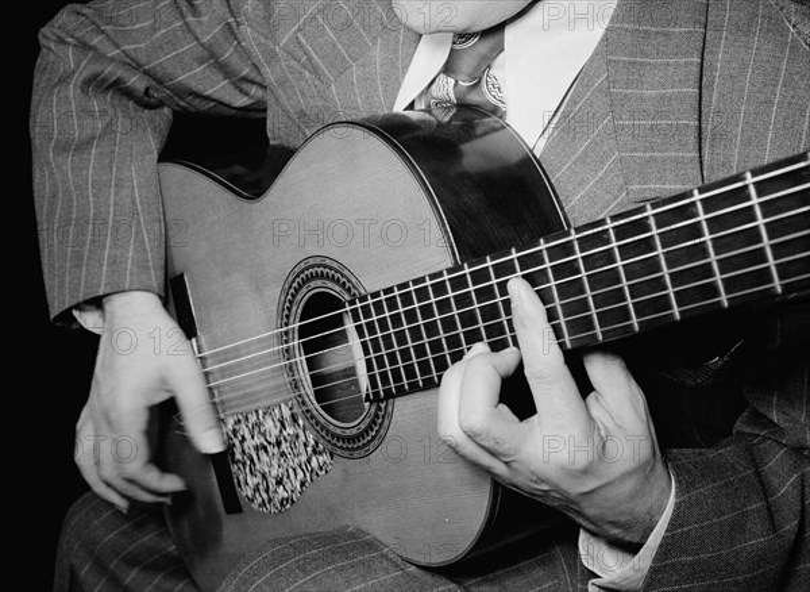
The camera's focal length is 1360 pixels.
how long is the thing, the guitar soundhole seen at (328, 358)
In centimeters, please. -> 13.0
I want to know how far the guitar soundhole seen at (328, 358) is from the camera. In centimeters, please. -> 89.4
